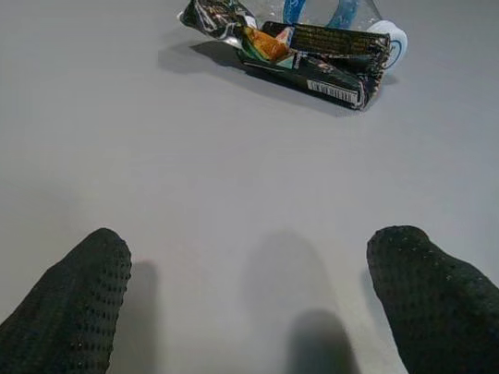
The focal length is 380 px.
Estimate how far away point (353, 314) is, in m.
0.13
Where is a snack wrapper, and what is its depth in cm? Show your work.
Pixel: (334, 64)
Opposite edges: (202, 33), (383, 74)
Size in the image = sqrt((383 - 202)**2 + (74 - 33)**2) = 186 px
True size ~ 11.5 cm
Distance from the camera = focal length * true size / size in the image = 380 * 11.5 / 186 = 23.5 cm
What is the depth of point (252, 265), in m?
0.14
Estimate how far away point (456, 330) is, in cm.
6.6
